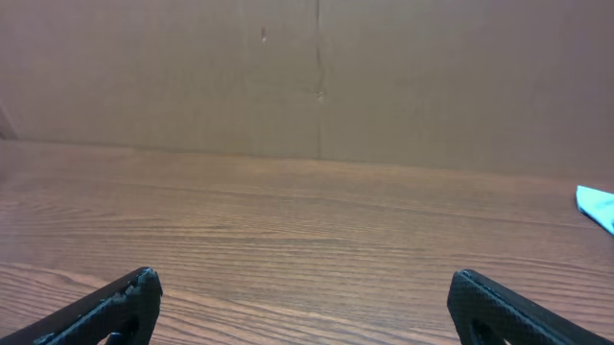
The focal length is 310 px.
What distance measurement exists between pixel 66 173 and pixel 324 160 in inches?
20.30

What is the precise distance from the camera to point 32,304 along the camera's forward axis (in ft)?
1.057

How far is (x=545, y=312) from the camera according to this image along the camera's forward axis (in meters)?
0.065

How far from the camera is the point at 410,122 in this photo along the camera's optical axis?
1.882ft

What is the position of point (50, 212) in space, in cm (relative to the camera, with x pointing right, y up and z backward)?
(-39.8, -6.5, -48.3)

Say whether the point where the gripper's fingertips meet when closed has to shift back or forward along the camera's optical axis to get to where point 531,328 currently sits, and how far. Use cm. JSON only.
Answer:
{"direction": "back", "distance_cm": 3.2}

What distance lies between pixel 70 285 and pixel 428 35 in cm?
60.3

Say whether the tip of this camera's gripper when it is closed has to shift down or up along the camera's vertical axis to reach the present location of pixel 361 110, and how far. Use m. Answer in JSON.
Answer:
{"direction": "up", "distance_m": 0.148}

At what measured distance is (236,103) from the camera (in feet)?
2.071

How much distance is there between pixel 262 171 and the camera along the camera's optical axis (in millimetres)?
607

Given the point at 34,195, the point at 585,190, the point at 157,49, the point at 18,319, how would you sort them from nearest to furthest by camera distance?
the point at 18,319 → the point at 585,190 → the point at 34,195 → the point at 157,49

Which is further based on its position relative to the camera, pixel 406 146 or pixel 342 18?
pixel 406 146

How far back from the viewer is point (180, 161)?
0.656 meters

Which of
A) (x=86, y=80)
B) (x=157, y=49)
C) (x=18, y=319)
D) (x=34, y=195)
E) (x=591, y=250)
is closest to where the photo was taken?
(x=18, y=319)

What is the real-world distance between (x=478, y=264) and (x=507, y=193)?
21.0cm

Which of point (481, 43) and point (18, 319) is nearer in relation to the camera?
point (18, 319)

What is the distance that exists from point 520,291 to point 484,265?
0.043 meters

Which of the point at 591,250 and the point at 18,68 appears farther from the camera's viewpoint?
the point at 18,68

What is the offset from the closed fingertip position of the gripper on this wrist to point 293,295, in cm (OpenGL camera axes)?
(-1.1, -9.6, -23.1)

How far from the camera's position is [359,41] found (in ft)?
1.750

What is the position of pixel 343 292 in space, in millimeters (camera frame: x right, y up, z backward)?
(42, -129, -328)

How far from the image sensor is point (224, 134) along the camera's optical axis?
67.0cm

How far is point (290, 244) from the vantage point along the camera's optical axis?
40.1 centimetres

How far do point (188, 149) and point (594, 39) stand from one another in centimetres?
75.3

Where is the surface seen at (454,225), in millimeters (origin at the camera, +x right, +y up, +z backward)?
(208, -76, -430)

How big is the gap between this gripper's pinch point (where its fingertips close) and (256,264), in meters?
0.290

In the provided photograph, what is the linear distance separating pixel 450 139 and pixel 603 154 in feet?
0.812
